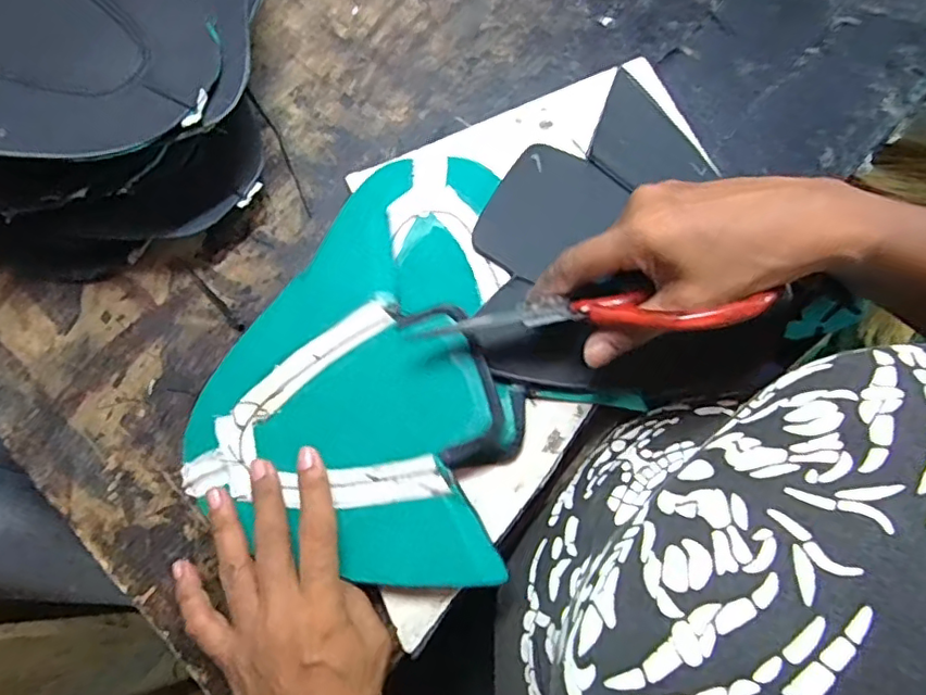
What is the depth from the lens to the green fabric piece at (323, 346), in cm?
36.6
